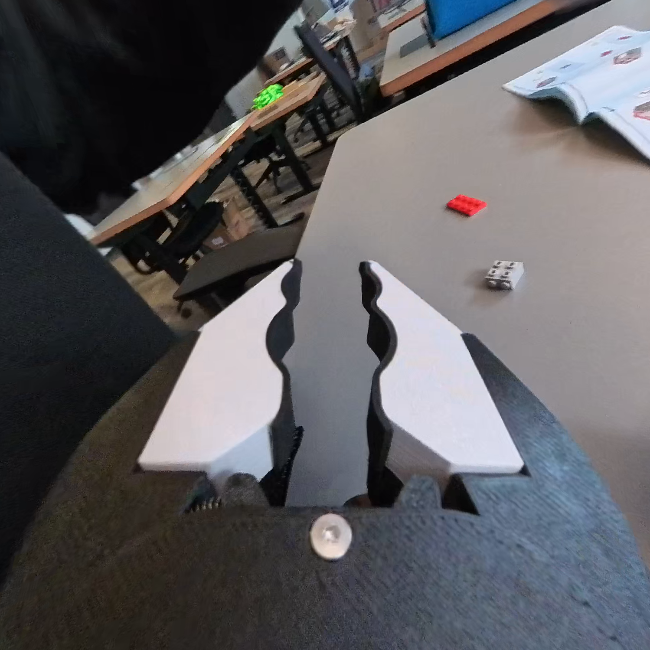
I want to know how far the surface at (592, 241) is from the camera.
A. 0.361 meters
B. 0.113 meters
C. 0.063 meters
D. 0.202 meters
D
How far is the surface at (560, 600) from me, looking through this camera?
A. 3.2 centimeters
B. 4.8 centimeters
B
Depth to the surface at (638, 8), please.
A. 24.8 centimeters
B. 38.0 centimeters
B
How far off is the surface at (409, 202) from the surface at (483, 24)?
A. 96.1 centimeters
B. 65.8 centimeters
A
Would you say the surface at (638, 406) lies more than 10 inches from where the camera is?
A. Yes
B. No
B
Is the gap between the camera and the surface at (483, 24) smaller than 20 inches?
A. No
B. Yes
A
